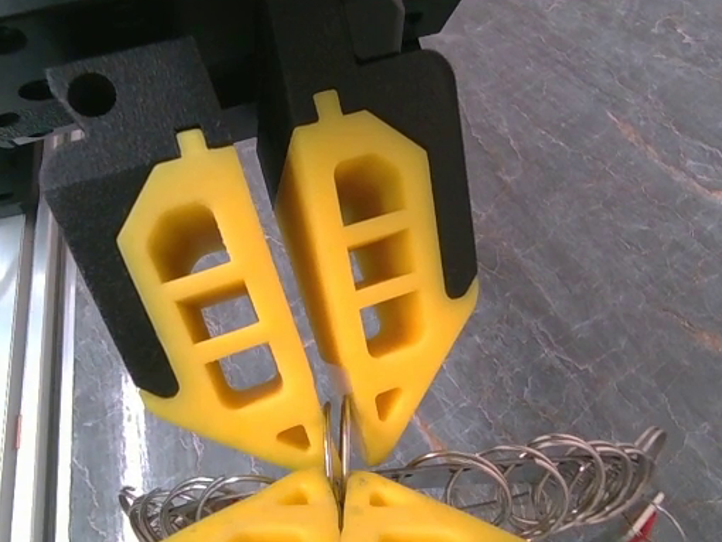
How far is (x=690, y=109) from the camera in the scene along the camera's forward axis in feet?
1.36

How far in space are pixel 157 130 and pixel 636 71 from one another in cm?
45.5

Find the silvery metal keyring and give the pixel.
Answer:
[552,473]

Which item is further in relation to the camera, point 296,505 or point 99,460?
point 99,460

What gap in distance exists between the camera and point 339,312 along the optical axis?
0.09 metres

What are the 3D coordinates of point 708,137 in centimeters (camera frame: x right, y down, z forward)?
(24.6, -9.4, 39.9)

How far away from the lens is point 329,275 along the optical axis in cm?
9.1

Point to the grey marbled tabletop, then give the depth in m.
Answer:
[623, 211], 0.365 m

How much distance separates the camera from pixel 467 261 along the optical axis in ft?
0.32

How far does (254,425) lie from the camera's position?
0.09m

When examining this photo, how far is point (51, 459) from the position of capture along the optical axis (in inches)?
11.27

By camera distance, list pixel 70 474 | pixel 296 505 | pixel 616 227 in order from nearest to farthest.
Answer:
pixel 296 505, pixel 70 474, pixel 616 227

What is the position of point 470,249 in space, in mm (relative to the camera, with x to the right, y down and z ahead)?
(19, -4, 97)

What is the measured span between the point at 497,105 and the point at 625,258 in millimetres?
151

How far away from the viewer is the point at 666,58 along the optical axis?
446 mm

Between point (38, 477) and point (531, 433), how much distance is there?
26.0cm

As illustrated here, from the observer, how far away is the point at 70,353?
31.8 cm

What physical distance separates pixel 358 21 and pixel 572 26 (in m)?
0.46

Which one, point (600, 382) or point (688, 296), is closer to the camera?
point (600, 382)
